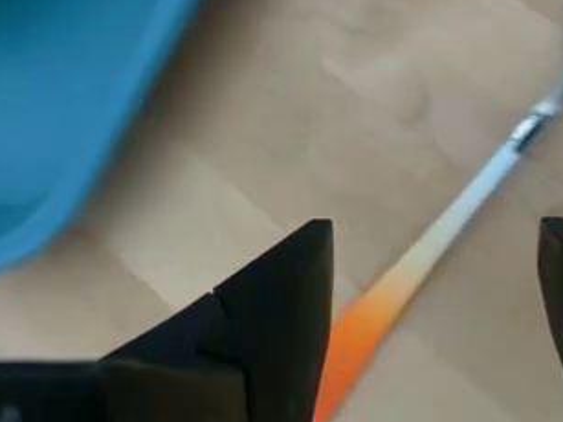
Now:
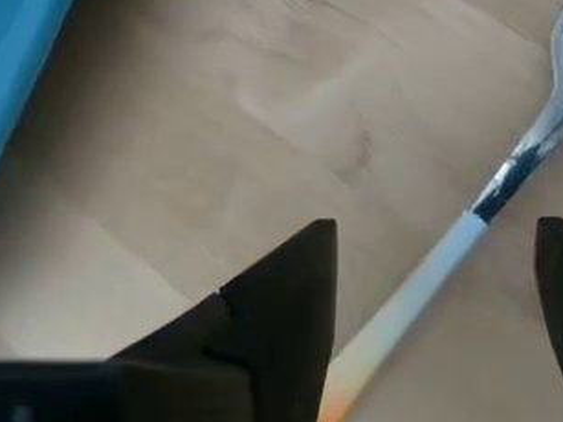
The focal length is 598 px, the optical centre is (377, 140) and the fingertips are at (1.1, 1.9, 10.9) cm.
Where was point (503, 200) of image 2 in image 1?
[528, 143]
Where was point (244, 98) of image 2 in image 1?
[329, 63]
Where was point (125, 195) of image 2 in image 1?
[229, 140]
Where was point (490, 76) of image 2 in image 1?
[520, 47]
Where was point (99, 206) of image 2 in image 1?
[208, 149]
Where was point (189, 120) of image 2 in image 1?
[284, 80]
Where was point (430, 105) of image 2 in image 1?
[474, 69]
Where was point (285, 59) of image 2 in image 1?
[362, 34]
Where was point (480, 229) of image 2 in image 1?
[510, 165]
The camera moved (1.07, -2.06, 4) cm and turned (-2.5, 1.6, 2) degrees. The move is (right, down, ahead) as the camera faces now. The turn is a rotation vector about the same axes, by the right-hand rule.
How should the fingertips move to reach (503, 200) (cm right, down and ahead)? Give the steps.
Match in image 1: (528, 143)
Lens distortion: small
Corrected for the turn = (528, 143) rotated by (2.5, -1.6, -2) degrees = (510, 112)
Shift in y = 112 - 200 = -88 px
Pixels from centre = 112 - 140 = -28 px
Depth = (focal length * move down - pixels from centre * move ahead) / shift = (598 * (-2.06) - (-28) * 4) / (-88) = (-1231.88 - (-112)) / (-88) = -1119.88 / (-88) = 12.7 cm
Right of the camera = (x - centre x) * depth / focal length = (503 - 377) * 12.7 / 598 = 2.7 cm
Down from the camera = (y - centre y) * depth / focal length = (200 - 140) * 12.7 / 598 = 1.3 cm
Offset = (right, down, depth) - fingertips = (2.7, 1.3, 12.7) - (1.1, 1.9, 10.9) = (1.6, -0.6, 1.8) cm
Between the fingers? no
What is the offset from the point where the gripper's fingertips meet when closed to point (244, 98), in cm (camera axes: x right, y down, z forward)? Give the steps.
Match in image 1: (329, 63)
Lens distortion: small
Corrected for the turn = (329, 63) rotated by (2.5, -1.6, -2) degrees = (309, 38)
Shift in x = 309 - 244 = 65 px
Pixels from centre = 309 - 377 = -68 px
Depth = (focal length * move right - pixels from centre * move ahead) / shift = (598 * 1.07 - (-68) * 4) / 65 = (639.86 - (-272)) / 65 = 911.86 / 65 = 14.0 cm
Right of the camera = (x - centre x) * depth / focal length = (244 - 377) * 14.0 / 598 = -3.1 cm
Down from the camera = (y - centre y) * depth / focal length = (98 - 140) * 14.0 / 598 = -1.0 cm
Offset = (right, down, depth) - fingertips = (-3.1, -1.0, 14.0) - (1.1, 1.9, 10.9) = (-4.2, -2.9, 3.1) cm
Between the fingers? no
